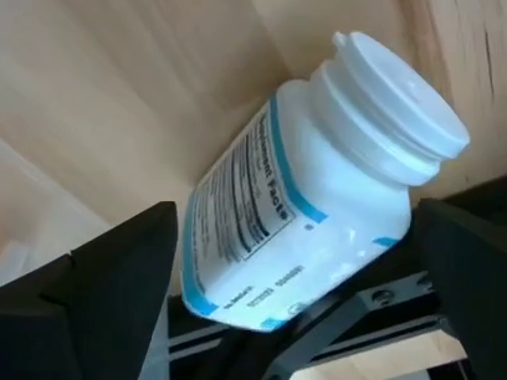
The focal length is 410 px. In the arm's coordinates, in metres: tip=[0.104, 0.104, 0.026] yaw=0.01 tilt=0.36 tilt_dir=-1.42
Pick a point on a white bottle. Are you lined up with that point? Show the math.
White bottle: pixel (297, 214)
Where the gripper would land: (309, 225)
Error right in the picture ≈ -0.004 m
Error up in the picture ≈ 0.012 m
Picture right, in the arm's axes = (cos(yaw), sin(yaw)) = (cos(0.01), sin(0.01)) = (1.000, 0.010)
Picture up, in the arm's axes = (-sin(yaw), cos(yaw)) = (-0.010, 1.000)
Move = error right × picture right + error up × picture up = -0.004 × (1.000, 0.010) + 0.012 × (-0.010, 1.000) = (-0.004, 0.012) m
Goal = tip + move = (0.104, 0.104) + (-0.004, 0.012) = (0.100, 0.116) m
Length of the move = √((-0.004)² + 0.012²) = 0.013 m
Lined up (within 0.02 m)? 0.013 < 0.02, so yes
